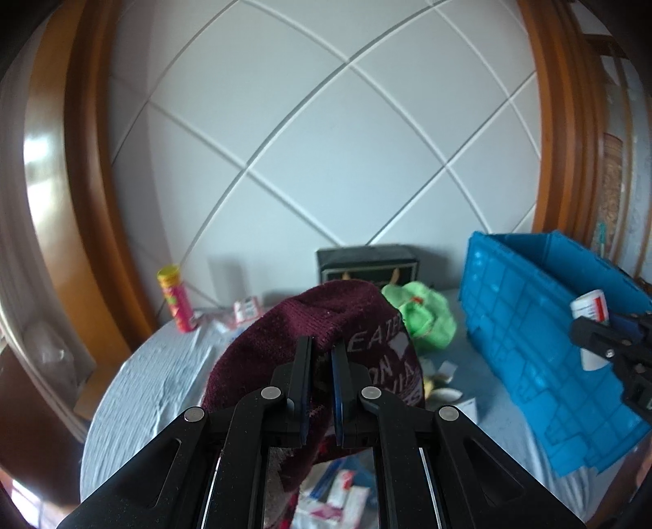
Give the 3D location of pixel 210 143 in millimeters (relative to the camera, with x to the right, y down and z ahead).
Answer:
(-301, -368, 567)

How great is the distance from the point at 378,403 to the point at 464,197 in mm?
828

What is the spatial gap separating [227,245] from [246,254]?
6.6cm

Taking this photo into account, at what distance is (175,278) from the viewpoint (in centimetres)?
61.5

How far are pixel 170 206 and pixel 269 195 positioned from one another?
312 mm

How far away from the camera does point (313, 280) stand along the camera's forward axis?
79.3 centimetres

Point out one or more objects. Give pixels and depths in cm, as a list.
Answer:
- bench (155,387): 49.2 cm
- beanie (326,326): 11.9 cm

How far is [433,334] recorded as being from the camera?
1.713ft

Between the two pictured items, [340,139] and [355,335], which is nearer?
[355,335]

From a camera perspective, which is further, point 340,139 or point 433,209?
point 433,209

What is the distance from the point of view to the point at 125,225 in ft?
2.083

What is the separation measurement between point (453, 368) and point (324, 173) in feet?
1.904

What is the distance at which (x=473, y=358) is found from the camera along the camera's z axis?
1.760ft

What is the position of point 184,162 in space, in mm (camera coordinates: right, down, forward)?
(-387, -328, 581)

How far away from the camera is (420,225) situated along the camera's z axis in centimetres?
73.4

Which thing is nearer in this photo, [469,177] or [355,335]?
[355,335]

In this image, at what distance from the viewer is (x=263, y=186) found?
2.112 feet

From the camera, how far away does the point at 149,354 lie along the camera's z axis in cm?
59.3
